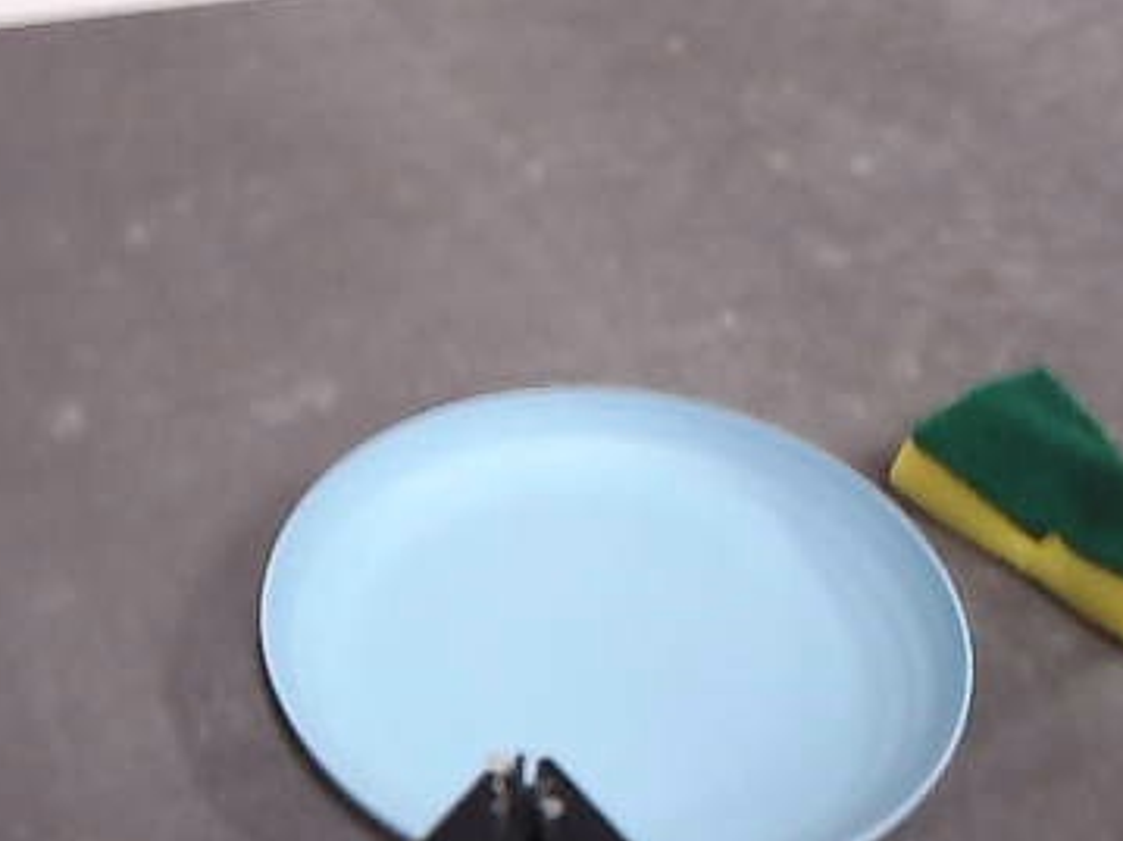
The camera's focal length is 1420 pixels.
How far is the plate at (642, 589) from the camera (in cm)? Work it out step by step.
Physical size ≈ 20.4 cm
Edges: (269, 557), (969, 709)
Size in pixels = sqrt((969 - 269)^2 + (709 - 557)^2) = 716 px
Distance = focal length * physical size / size in pixels = 1420 * 20.4 / 716 = 40.5 cm
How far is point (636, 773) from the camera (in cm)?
38.8
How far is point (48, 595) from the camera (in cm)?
43.0
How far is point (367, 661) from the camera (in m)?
0.411
